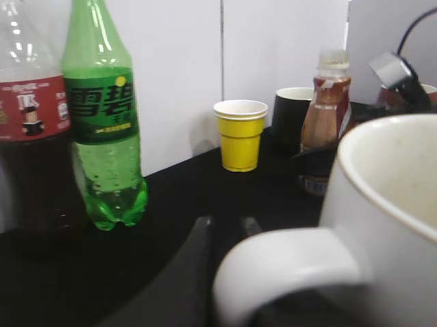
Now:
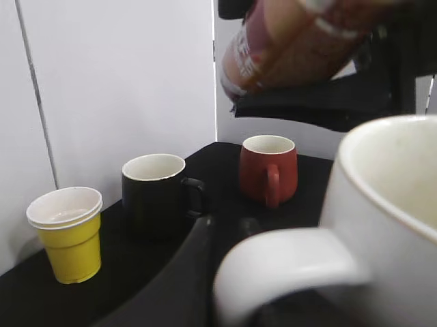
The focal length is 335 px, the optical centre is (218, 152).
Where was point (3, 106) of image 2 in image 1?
[200, 27]
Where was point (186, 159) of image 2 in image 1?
hidden
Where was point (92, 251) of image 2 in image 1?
[253, 147]
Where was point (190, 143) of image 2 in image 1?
hidden
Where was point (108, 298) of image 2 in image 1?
[266, 182]
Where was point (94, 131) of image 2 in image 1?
[250, 64]
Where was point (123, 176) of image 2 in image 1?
[276, 97]
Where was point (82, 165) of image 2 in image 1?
[238, 91]
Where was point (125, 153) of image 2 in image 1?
[267, 91]
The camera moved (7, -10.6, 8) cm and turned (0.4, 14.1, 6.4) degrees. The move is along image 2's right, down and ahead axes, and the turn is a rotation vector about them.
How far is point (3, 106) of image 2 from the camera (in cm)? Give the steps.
Match in image 1: (200, 27)
Lens distortion: small
With the camera's turn undone = (200, 27) rotated by (-0.4, -14.1, -6.4) degrees = (100, 31)
Parallax in x = 100 − 3 = 97 px
Pixels from centre = 100 − 218 = -118 px
Depth = (focal length × move right − pixels from centre × move ahead) ÷ parallax = (335 × 7 − (-118) × 8) ÷ 97 = (2345 − (-944)) ÷ 97 = 3289 ÷ 97 = 33.9 cm
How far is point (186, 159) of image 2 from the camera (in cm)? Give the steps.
Match in image 1: hidden, so can't triangulate
Estimated depth ≈ 65.4 cm
